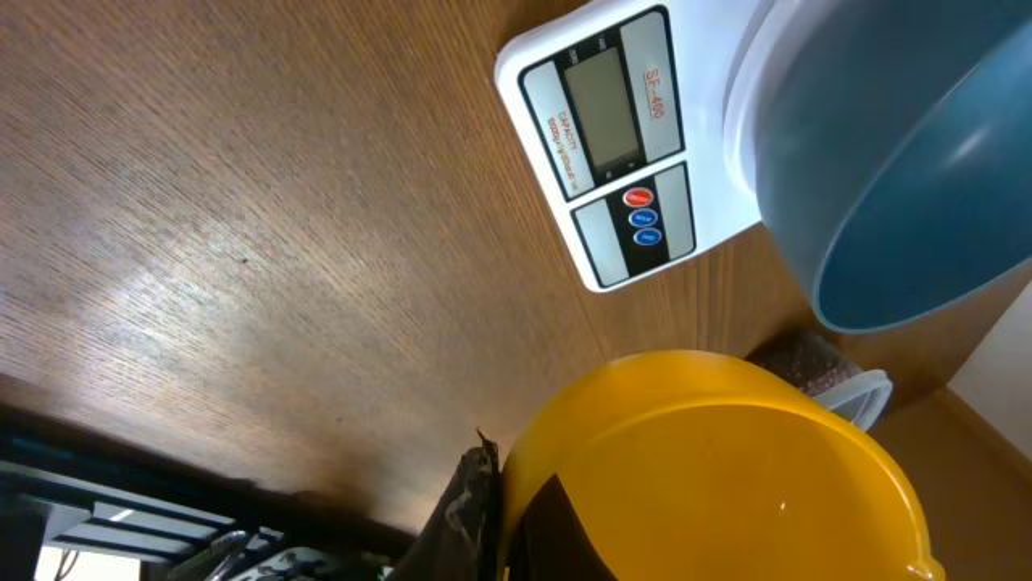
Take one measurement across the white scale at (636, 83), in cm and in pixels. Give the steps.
True size: about 10.2 cm
Opposite edges: (537, 175), (787, 66)
Size in pixels = sqrt((787 - 537)^2 + (175 - 66)^2) = 273 px
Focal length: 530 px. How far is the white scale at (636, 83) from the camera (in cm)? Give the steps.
Distance from the camera = focal length * true size / size in pixels = 530 * 10.2 / 273 = 19.8 cm
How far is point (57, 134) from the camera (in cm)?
16.1
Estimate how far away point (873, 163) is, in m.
0.148
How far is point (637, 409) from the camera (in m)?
0.077
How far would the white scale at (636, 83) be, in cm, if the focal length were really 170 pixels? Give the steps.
Distance from the camera = focal length * true size / size in pixels = 170 * 10.2 / 273 = 6.4 cm
